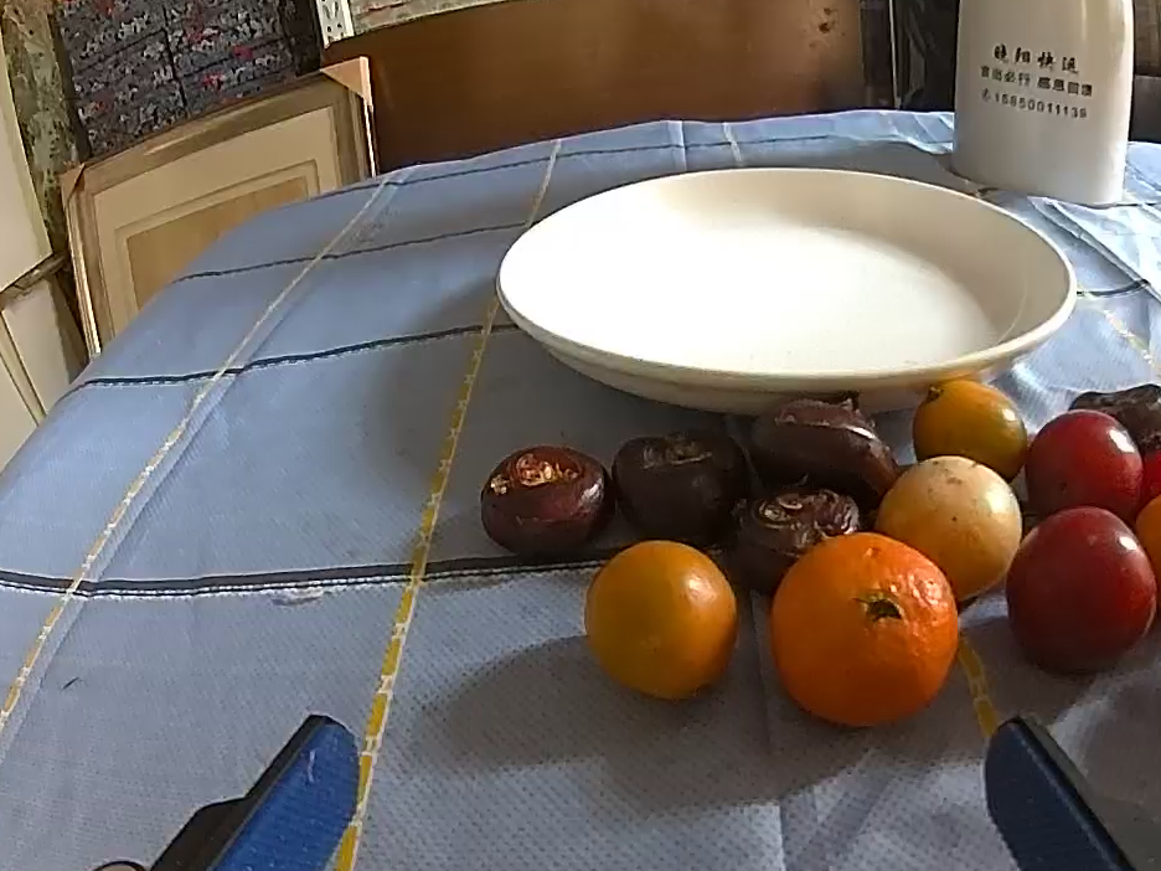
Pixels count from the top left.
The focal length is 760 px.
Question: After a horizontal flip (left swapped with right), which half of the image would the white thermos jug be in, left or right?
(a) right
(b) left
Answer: (b) left

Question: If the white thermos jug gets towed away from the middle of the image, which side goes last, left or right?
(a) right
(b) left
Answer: (b) left

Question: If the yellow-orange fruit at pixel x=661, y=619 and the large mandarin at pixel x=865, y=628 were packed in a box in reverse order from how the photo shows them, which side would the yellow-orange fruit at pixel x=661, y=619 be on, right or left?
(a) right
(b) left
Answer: (a) right

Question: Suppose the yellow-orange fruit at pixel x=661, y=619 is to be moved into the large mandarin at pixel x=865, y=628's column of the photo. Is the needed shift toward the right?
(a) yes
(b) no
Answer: (a) yes

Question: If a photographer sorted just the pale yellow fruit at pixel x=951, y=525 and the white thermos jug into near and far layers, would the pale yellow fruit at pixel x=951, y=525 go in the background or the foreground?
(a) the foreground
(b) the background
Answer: (a) the foreground

